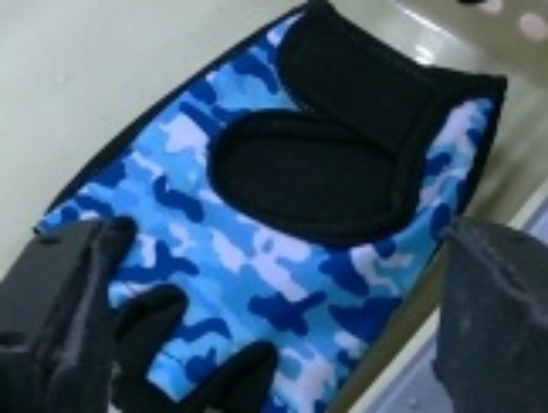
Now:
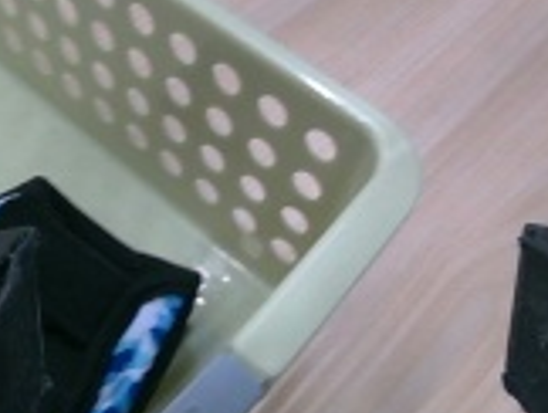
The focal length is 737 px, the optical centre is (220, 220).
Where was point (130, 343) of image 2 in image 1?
[444, 147]
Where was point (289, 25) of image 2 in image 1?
out of view
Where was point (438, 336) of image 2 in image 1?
out of view
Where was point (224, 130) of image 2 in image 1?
out of view
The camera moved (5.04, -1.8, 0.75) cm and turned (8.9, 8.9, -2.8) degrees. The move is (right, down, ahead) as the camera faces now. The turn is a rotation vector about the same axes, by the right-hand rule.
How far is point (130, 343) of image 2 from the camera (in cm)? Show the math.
In image 1: (444, 147)
Lens distortion: small
Without the rotation = (444, 147) rotated by (-8.9, -8.9, 2.8) degrees = (324, 270)
Disparity in x = 324 − 130 = 194 px
Pixels from centre = 324 − 220 = 104 px
Depth = (focal length × move right − pixels from centre × move ahead) / disparity = (737 × 5.04 − 104 × 0.75) / 194 = (3714.48 − 78) / 194 = 3636.48 / 194 = 18.7 cm
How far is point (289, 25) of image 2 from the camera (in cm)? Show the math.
In image 1: out of view, so can't triangulate
Estimated depth ≈ 30.2 cm
